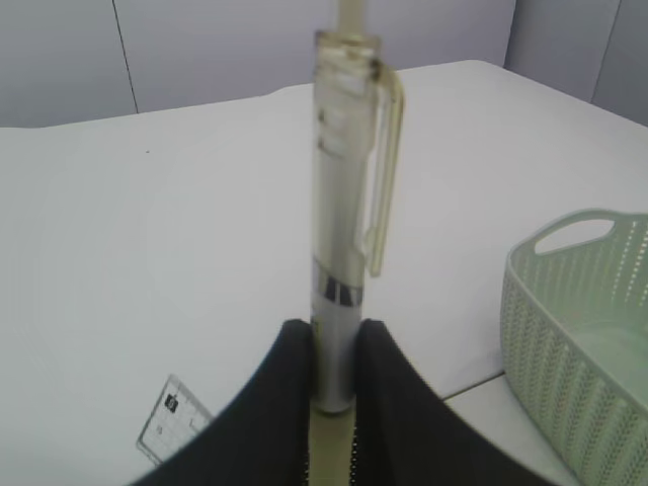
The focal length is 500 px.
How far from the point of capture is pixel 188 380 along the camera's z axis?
12.91 inches

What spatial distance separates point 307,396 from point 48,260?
0.403 m

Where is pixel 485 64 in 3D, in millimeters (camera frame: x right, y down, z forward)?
(292, -295, 910)

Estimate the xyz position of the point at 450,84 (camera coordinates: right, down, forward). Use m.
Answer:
(0.206, -0.233, 0.820)

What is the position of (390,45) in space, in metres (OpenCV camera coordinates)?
(0.132, -0.364, 1.002)

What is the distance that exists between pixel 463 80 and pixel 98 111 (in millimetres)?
606

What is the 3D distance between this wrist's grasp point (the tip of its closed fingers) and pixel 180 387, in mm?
69

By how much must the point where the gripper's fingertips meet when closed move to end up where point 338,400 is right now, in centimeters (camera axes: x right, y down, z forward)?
(0.1, 0.8, -0.6)

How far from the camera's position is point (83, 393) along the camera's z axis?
32.0 centimetres

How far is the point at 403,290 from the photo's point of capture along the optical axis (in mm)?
402

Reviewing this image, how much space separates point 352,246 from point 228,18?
0.837m

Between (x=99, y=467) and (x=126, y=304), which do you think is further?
(x=126, y=304)

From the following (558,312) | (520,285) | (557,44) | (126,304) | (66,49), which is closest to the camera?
(520,285)

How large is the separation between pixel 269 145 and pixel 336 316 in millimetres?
539

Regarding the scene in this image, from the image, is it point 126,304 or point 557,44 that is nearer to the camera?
point 126,304

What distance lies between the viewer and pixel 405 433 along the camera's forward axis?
0.074 m

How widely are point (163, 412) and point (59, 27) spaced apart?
2.518 ft

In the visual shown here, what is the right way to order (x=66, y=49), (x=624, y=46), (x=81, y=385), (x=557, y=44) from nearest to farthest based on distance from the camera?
(x=81, y=385) < (x=66, y=49) < (x=624, y=46) < (x=557, y=44)

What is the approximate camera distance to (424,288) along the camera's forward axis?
405 millimetres

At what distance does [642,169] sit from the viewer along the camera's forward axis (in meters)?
0.574

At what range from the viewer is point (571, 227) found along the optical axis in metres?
0.476

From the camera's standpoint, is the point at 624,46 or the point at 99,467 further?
the point at 624,46

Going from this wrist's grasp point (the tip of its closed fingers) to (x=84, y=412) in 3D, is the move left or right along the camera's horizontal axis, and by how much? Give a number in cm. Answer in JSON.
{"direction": "left", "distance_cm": 15.0}

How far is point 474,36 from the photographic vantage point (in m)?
1.079

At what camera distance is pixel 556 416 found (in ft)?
0.886

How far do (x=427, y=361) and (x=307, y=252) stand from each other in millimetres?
149

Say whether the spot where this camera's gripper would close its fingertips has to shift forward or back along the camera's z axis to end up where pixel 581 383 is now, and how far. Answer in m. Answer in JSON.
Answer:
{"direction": "forward", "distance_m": 0.121}
